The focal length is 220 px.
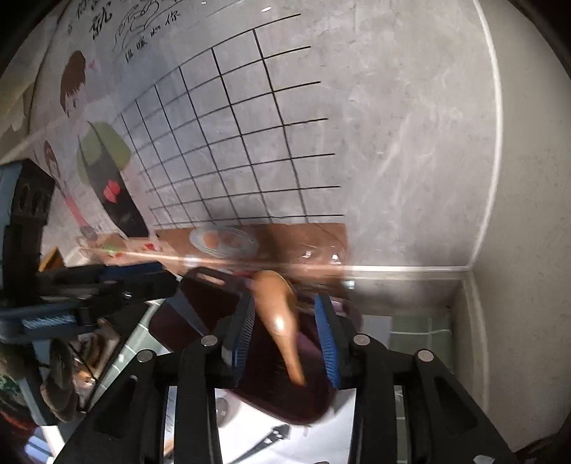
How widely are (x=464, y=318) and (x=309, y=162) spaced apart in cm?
22.1

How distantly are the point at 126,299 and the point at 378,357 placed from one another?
5.37 inches

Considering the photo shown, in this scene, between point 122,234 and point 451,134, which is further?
point 122,234

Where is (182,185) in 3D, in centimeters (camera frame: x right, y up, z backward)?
(-12.5, 7.0, -24.1)

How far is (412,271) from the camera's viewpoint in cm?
21.1

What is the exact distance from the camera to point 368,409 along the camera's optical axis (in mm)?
44

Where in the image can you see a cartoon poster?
(100, 160)

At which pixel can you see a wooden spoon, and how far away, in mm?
[277,314], 147 mm

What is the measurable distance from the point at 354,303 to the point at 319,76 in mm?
243

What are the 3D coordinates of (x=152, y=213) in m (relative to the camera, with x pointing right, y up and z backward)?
(-0.210, 0.046, -0.300)

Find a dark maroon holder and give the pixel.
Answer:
(285, 392)

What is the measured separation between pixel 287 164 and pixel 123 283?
0.16m

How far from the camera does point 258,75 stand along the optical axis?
0.14 m

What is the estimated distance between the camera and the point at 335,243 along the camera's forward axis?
22.6 centimetres

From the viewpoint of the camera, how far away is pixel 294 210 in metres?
0.22

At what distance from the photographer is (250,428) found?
17.0 cm

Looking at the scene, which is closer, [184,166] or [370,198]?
[370,198]

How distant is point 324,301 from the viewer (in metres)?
0.11

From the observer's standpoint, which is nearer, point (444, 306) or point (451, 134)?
point (451, 134)

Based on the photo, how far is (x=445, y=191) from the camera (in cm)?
14.8
